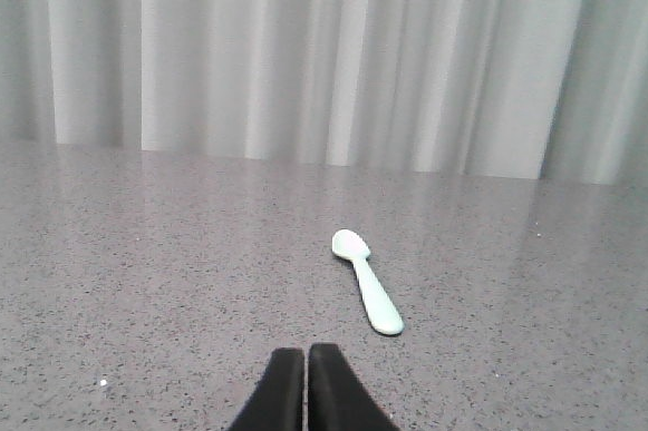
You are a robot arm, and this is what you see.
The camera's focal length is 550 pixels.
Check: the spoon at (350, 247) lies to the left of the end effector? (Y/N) N
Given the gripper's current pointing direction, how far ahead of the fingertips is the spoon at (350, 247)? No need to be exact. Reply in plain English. The gripper's remaining advance to be level with the spoon at (350, 247) is 0.34 m.
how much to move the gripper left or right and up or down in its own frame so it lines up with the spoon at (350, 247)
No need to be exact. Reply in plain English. The in-plane displacement from the gripper axis to the spoon at (350, 247) amounts to 0.05 m to the right and 0.11 m down.
